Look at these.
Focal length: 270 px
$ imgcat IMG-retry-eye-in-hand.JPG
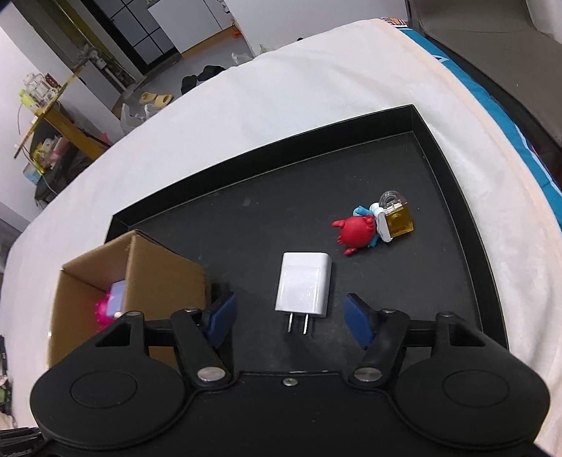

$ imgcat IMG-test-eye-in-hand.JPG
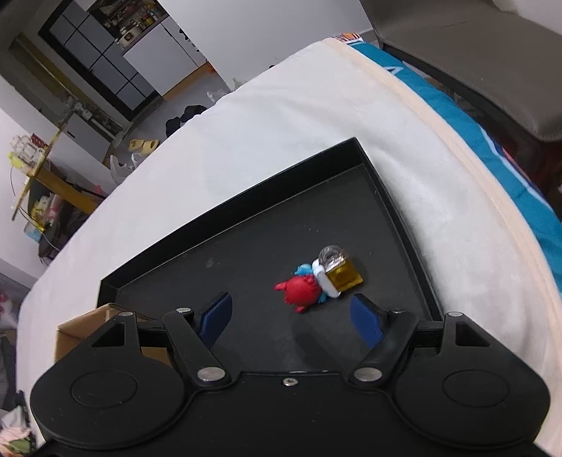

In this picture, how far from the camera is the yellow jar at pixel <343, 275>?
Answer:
~175 mm
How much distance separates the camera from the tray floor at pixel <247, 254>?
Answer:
~250 mm
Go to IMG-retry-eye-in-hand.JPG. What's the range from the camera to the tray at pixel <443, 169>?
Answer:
~178 mm
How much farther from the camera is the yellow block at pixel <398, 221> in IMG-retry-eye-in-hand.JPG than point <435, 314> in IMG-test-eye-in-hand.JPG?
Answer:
43 mm
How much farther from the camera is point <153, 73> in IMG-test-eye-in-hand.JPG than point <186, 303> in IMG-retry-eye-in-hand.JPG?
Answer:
1786 mm
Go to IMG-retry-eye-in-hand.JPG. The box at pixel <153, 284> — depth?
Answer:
~156 mm
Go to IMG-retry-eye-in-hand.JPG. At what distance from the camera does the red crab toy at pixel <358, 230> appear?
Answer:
~184 mm
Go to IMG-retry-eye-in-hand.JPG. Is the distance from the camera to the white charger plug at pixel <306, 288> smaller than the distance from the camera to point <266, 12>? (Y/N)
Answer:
Y
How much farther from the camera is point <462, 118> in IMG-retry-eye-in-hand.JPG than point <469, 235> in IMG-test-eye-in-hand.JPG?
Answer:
57 mm
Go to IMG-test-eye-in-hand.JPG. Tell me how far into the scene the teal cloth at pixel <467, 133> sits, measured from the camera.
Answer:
~189 mm
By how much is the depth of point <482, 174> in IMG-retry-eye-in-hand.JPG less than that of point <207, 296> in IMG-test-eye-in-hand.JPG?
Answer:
75 mm
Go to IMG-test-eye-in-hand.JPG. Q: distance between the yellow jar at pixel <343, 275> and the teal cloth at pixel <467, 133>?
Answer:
~175 mm
